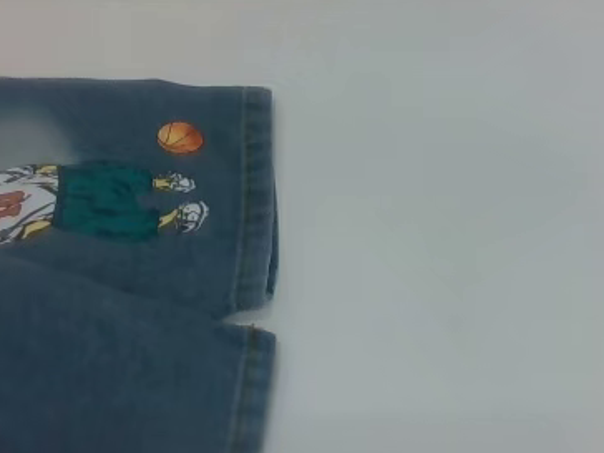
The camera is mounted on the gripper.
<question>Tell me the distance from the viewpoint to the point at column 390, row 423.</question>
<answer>about 49.7 centimetres</answer>
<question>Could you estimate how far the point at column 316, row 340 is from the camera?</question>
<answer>about 53.3 centimetres</answer>
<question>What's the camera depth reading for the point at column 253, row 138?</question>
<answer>about 64.4 centimetres</answer>
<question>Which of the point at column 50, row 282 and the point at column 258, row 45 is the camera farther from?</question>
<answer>the point at column 258, row 45</answer>
